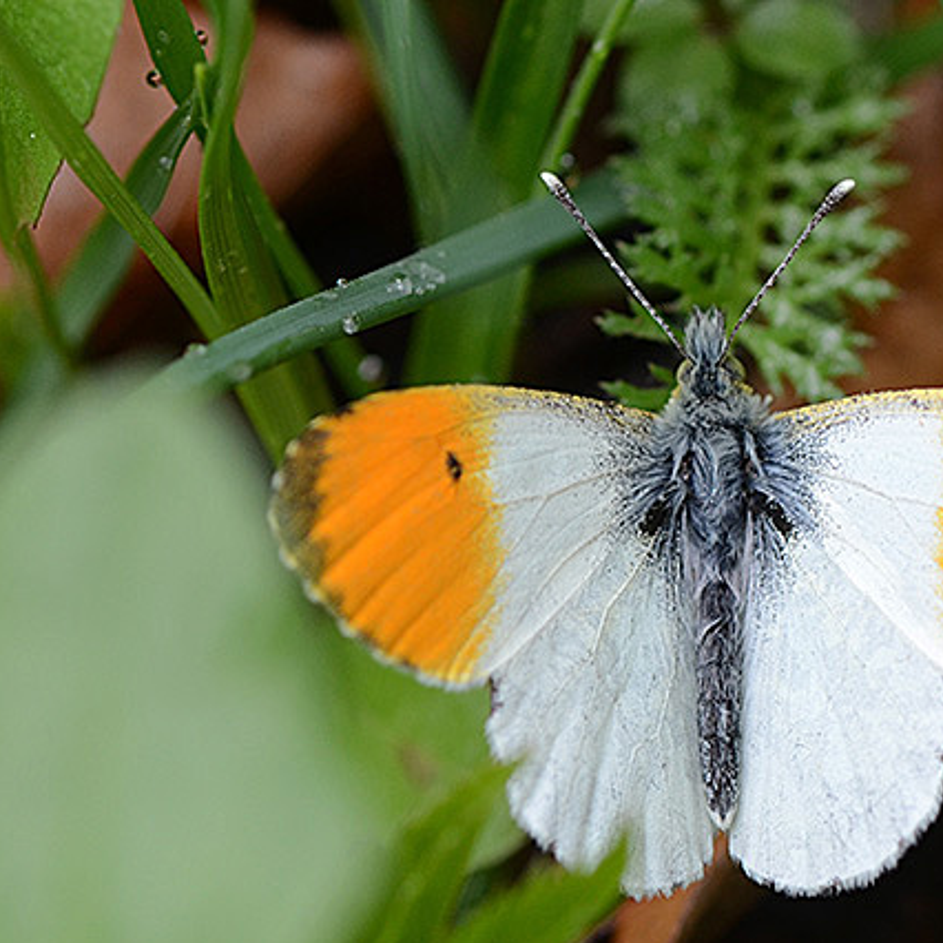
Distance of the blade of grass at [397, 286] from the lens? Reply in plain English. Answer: The blade of grass at [397, 286] lies at roughly 4 inches from the camera.
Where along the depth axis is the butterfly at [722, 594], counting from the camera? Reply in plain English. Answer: The photo places the butterfly at [722, 594] at a depth of 4 inches.
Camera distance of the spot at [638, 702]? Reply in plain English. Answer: The z-distance from the camera to the spot at [638, 702] is 4 inches.
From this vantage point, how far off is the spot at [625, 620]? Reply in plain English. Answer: The spot at [625, 620] is at a depth of 4 inches.
